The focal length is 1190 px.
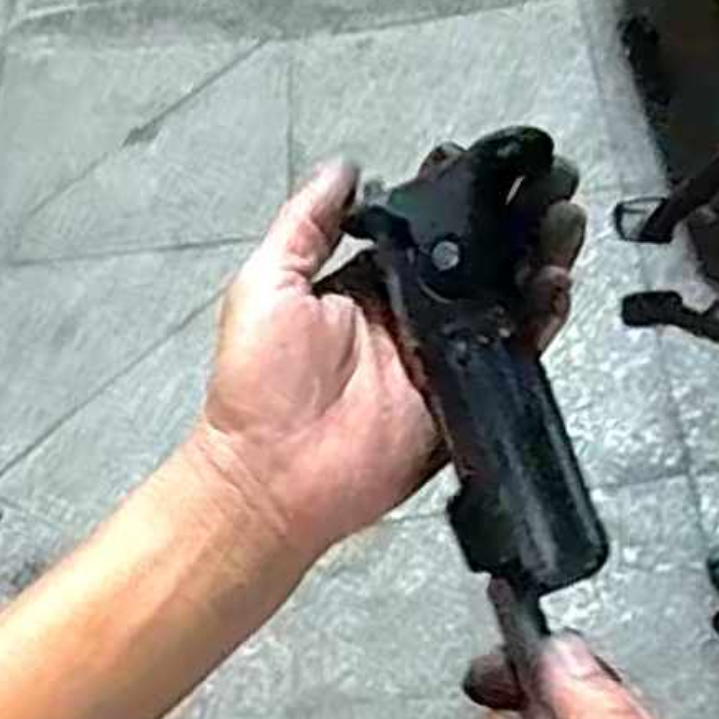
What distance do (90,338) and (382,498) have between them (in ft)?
2.23

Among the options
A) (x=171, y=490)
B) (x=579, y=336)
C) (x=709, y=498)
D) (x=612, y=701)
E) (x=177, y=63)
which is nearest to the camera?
(x=612, y=701)

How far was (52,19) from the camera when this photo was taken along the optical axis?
1.29 meters

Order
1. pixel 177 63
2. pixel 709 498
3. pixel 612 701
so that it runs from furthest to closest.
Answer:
pixel 177 63 → pixel 709 498 → pixel 612 701

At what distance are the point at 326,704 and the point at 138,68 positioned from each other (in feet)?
2.25

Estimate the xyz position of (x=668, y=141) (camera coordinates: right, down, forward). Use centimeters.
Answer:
(28.2, -19.9, 106.3)

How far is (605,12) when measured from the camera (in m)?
1.14

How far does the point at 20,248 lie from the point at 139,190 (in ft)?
0.38

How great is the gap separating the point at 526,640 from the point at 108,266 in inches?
30.44

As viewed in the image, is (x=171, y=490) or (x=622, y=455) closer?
(x=171, y=490)

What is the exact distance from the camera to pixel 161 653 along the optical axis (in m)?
0.39

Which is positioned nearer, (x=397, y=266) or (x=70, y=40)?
(x=397, y=266)

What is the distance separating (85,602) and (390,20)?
3.063 ft

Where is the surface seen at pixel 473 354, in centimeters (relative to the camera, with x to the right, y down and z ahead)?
(3.9, -0.2, 39.8)

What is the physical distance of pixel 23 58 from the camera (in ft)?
4.11

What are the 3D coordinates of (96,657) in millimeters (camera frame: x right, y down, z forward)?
(-80, 92, 380)

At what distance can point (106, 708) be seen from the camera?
38.3cm

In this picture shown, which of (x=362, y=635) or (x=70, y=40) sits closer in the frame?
(x=362, y=635)

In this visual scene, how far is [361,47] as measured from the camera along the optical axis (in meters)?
1.21

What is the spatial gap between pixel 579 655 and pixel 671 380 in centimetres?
56.7

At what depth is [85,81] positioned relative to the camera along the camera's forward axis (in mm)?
1218

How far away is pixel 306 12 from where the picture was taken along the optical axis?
1.24 meters

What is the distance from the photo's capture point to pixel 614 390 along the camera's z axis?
91.1cm
